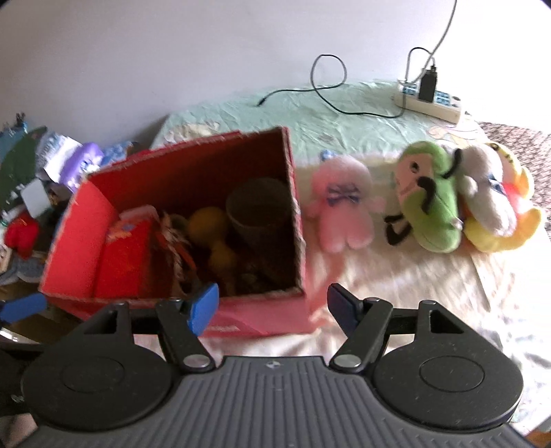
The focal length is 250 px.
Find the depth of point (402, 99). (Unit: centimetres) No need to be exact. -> Roughly 47 centimetres.
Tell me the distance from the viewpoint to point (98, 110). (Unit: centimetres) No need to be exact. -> 59 centimetres.
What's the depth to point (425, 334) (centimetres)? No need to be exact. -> 6 centimetres, roughly.
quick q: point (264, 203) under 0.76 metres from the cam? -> Yes
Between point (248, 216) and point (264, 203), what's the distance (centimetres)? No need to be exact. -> About 3 centimetres, straight-line.
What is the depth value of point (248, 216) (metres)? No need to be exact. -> Depth: 0.35 metres.
